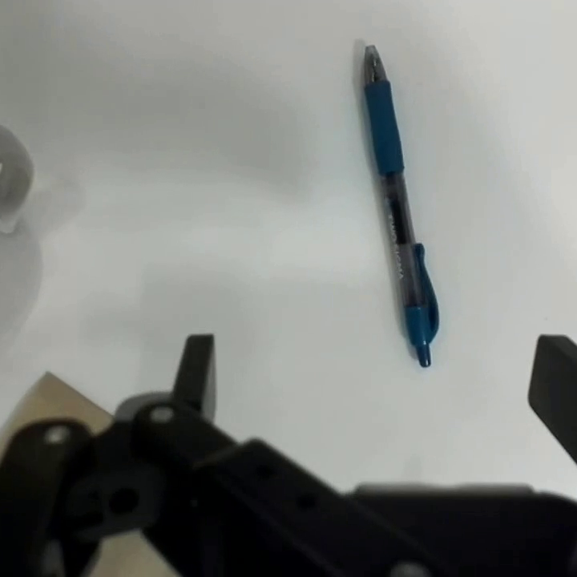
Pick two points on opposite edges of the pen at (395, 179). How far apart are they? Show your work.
Actual size ≈ 14.6 cm
Opposite edges: (370, 45), (430, 362)
Apparent size = √((430 − 370)² + (362 − 45)²) = 323 px
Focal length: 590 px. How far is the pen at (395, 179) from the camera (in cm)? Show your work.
Distance from the camera = focal length × actual size / apparent size = 590 × 14.6 / 323 = 26.7 cm
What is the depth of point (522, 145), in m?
0.268
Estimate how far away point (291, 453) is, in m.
0.289
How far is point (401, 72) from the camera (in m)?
0.264
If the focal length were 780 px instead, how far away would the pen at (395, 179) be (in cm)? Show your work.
Distance from the camera = focal length × actual size / apparent size = 780 × 14.6 / 323 = 35.3 cm
